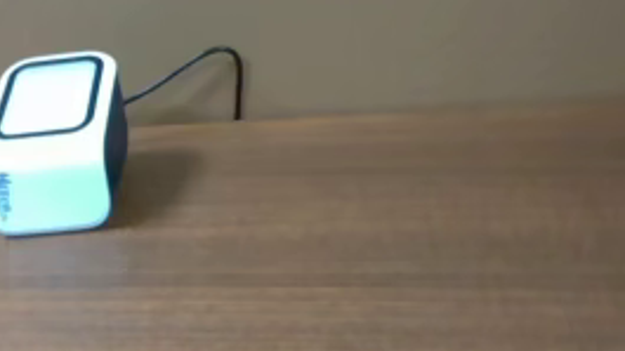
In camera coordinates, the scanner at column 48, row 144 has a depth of 49 cm.
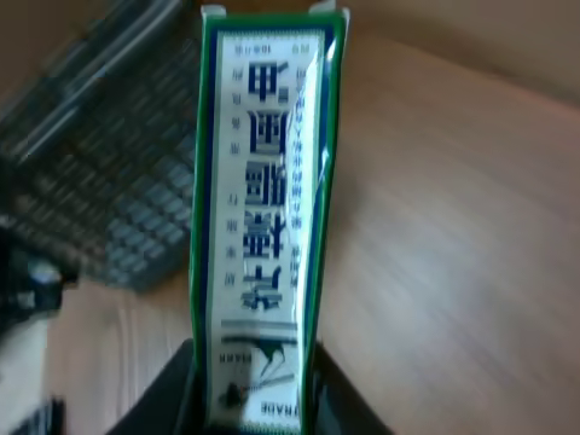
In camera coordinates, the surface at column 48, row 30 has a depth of 63 cm.
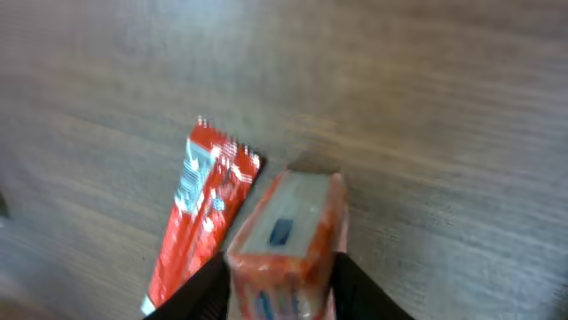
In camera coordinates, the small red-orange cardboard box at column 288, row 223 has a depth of 9 cm.
